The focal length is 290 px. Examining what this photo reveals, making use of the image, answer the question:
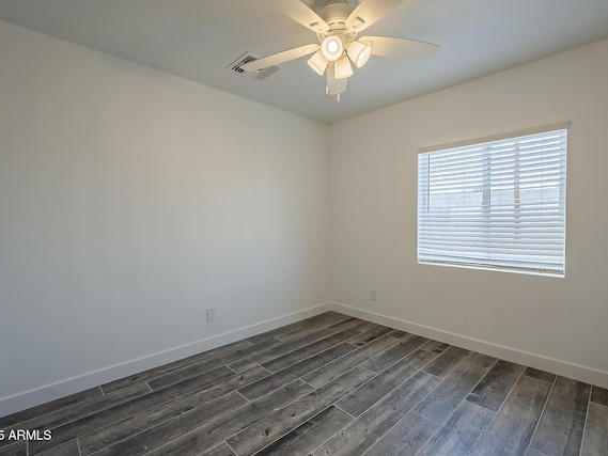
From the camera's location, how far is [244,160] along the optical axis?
127 inches

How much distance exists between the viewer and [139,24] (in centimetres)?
202

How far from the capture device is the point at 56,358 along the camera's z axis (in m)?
2.20

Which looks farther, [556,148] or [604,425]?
[556,148]

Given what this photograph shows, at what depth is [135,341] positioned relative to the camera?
254cm

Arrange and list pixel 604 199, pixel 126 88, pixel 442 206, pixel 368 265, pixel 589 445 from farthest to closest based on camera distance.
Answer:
pixel 368 265, pixel 442 206, pixel 126 88, pixel 604 199, pixel 589 445

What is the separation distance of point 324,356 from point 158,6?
2.93 m

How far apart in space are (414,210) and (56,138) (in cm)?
319

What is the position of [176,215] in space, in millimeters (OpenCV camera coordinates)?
(-1165, -118, 2773)

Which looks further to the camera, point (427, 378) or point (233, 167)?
point (233, 167)

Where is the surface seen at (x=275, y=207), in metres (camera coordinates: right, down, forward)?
(-0.33, -0.24, 3.52)

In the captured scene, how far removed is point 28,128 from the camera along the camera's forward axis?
211cm

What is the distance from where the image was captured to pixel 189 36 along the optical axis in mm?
2151

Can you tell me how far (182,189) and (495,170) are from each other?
115 inches

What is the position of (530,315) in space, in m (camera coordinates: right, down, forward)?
(1.94, 0.75, 2.43)

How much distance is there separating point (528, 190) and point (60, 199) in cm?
371

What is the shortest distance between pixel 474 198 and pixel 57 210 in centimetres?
350

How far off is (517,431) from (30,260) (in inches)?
132

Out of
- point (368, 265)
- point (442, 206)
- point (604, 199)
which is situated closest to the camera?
point (604, 199)

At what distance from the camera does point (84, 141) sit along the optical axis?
2309 mm

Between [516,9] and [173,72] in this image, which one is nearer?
[516,9]

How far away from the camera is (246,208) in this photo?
3.26 metres

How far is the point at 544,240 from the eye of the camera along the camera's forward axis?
2384 mm
